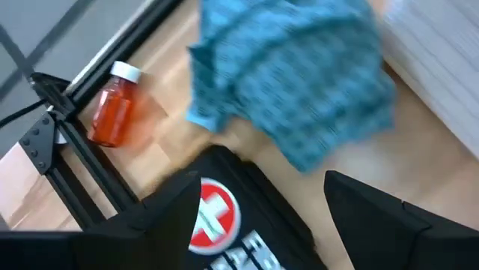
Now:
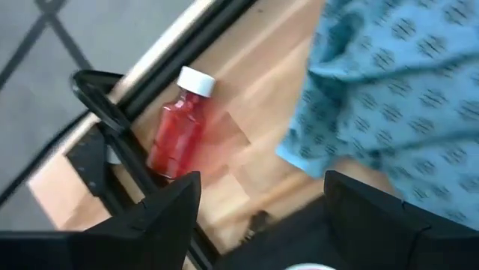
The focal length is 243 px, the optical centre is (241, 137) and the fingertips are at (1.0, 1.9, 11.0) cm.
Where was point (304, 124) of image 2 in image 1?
[198, 89]
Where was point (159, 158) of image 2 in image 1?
[99, 132]
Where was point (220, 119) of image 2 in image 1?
[146, 101]
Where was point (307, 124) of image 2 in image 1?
[200, 90]
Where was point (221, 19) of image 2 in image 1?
[142, 28]
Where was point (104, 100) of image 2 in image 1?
[55, 91]
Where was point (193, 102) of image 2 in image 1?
[124, 86]
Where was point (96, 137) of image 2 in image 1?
[47, 122]
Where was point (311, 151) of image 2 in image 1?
[206, 110]
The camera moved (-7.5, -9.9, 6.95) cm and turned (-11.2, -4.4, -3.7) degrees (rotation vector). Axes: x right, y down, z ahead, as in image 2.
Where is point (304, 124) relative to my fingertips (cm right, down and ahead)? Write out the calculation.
Same point in image 1: (198, 89)
Lens distortion: small
Corrected for the turn = (198, 89) rotated by (11.2, 4.4, 3.7) degrees = (220, 36)
Parallax in y = 36 - 124 = -88 px
Pixels from centre = 36 - 137 = -101 px
Depth = (focal length * move down - pixels from centre * move ahead) / parallax = (243 * (-9.9) - (-101) * 6.95) / (-88) = (-2405.7 - (-701.95)) / (-88) = -1703.75 / (-88) = 19.4 cm
Right of the camera = (x - centre x) * depth / focal length = (304 - 241) * 19.4 / 243 = 5.0 cm
Down from the camera = (y - centre y) * depth / focal length = (124 - 137) * 19.4 / 243 = -1.0 cm
From the fingertips = (right, down, depth) - fingertips = (5.0, -1.0, 19.4) - (1.0, 1.9, 11.0) = (4.0, -2.9, 8.4) cm
Is that point where the fingertips would close? no
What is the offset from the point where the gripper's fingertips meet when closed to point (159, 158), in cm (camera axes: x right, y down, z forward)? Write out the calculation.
Same point in image 1: (99, 132)
Lens distortion: small
Corrected for the turn = (99, 132) rotated by (11.2, 4.4, 3.7) degrees = (122, 76)
Parallax in y = 76 - 158 = -82 px
Pixels from centre = 76 - 137 = -61 px
Depth = (focal length * move down - pixels from centre * move ahead) / parallax = (243 * (-9.9) - (-61) * 6.95) / (-82) = (-2405.7 - (-423.95)) / (-82) = -1981.75 / (-82) = 24.2 cm
Right of the camera = (x - centre x) * depth / focal length = (159 - 241) * 24.2 / 243 = -8.2 cm
Down from the camera = (y - centre y) * depth / focal length = (158 - 137) * 24.2 / 243 = 2.1 cm
From the fingertips = (right, down, depth) - fingertips = (-8.2, 2.1, 24.2) - (1.0, 1.9, 11.0) = (-9.2, 0.2, 13.2) cm
Is that point where the fingertips would close? no
